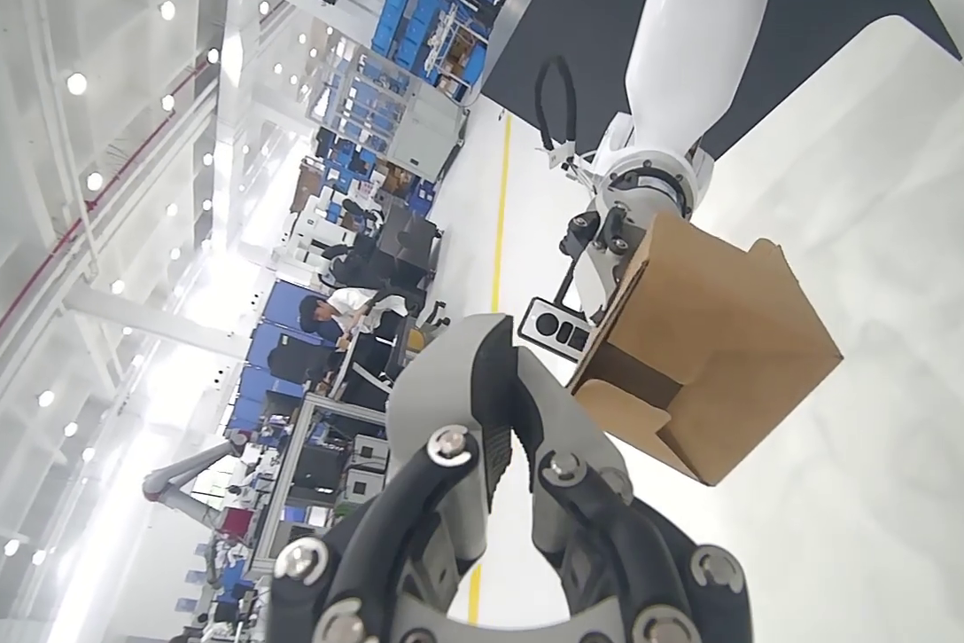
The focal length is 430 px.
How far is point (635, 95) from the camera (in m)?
0.321
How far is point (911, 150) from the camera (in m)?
0.348
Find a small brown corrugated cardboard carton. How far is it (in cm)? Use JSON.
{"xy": [707, 348], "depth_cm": 16.1}
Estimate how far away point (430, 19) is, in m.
5.188
